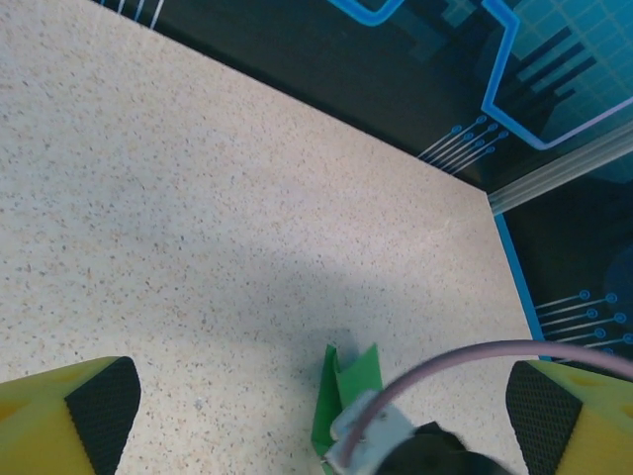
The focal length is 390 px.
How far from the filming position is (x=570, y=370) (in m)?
0.082

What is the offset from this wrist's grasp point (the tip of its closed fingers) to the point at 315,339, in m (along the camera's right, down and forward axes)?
(-0.003, 0.078, 0.328)

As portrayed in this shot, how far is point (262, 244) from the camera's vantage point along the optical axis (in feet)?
1.413

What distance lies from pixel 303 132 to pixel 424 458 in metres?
0.467

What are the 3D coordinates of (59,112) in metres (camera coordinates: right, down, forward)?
(-0.237, -0.115, 0.352)

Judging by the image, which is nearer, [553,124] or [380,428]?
[380,428]

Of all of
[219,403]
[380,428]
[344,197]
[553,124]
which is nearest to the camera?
[380,428]

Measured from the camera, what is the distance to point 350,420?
0.828 feet

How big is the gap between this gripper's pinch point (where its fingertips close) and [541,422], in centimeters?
4.8

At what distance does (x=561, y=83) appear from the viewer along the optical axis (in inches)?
24.37

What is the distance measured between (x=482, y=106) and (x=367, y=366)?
48.5 cm

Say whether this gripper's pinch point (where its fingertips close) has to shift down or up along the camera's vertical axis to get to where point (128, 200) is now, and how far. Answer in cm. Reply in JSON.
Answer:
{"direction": "up", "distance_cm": 6.8}

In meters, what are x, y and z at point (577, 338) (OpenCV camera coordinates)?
(0.503, 0.197, 0.735)

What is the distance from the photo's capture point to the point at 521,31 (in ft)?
1.734

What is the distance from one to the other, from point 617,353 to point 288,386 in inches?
25.35

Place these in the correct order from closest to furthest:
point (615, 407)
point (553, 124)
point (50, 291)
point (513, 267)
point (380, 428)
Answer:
point (615, 407)
point (380, 428)
point (50, 291)
point (553, 124)
point (513, 267)

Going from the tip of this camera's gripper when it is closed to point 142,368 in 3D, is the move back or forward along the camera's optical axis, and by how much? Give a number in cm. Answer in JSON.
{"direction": "forward", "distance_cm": 21.4}

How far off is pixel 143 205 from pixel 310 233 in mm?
198

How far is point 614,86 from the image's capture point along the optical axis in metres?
0.633

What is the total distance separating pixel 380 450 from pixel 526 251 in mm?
750

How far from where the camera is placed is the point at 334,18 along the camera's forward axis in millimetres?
488

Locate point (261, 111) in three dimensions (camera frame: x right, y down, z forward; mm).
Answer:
(-74, -170, 522)

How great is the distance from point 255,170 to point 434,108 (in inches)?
13.76

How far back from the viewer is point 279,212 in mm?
466

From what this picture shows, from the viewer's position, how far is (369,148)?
2.128ft

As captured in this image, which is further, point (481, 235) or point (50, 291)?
point (481, 235)

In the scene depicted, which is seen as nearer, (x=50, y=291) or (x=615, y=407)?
(x=615, y=407)
